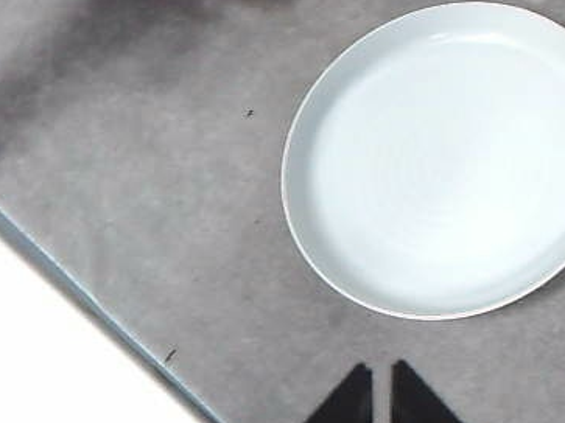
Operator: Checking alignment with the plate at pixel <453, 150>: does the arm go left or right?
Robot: right
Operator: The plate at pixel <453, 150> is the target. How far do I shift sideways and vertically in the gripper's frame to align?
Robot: 4.2 centimeters right; 3.4 centimeters down
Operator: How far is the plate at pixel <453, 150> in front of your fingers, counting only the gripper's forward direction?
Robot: 27.1 centimeters
